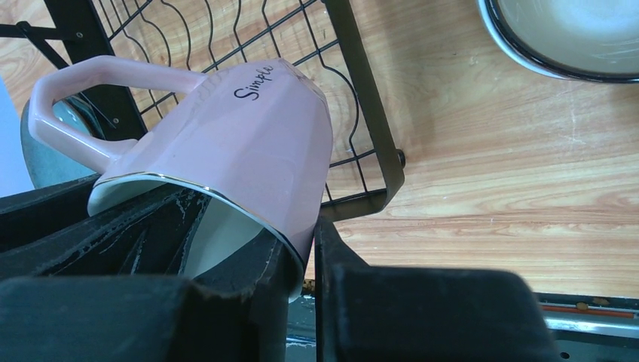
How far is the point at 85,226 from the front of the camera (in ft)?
0.351

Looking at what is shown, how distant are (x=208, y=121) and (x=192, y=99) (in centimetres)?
2.1

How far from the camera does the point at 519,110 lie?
0.227 meters

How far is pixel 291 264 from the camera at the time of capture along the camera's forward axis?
0.112 m

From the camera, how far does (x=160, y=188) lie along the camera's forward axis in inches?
5.08

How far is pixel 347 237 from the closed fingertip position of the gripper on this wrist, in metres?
0.185

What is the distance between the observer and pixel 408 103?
0.857 ft

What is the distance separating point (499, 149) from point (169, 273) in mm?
233

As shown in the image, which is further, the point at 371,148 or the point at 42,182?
the point at 42,182

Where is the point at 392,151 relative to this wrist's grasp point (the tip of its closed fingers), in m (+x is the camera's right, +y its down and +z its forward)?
(0.063, -0.039, 0.094)

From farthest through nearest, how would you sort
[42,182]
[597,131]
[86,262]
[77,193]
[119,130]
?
1. [42,182]
2. [119,130]
3. [597,131]
4. [77,193]
5. [86,262]

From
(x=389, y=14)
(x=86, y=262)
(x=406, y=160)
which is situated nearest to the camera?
(x=86, y=262)

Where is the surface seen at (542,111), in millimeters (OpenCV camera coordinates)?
(157, -46, 221)

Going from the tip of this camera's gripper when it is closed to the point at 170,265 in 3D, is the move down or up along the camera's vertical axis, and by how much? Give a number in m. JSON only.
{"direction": "down", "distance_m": 0.019}

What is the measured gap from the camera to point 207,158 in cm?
10.3

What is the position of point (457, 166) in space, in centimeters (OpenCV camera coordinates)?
(11.3, -1.0, 25.7)

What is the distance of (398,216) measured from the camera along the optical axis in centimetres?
29.4

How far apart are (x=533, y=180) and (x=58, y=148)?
10.98 inches

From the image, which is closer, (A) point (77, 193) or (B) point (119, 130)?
(A) point (77, 193)

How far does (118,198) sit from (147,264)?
0.030 metres

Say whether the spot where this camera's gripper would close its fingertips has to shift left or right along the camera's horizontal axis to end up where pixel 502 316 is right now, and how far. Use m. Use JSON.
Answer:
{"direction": "right", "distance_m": 0.024}

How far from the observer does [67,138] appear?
0.360 feet

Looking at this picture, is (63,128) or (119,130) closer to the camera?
(63,128)

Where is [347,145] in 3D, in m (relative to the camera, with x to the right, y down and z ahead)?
(0.029, -0.030, 0.295)

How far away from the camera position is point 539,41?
0.141 metres

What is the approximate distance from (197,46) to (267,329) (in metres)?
0.307
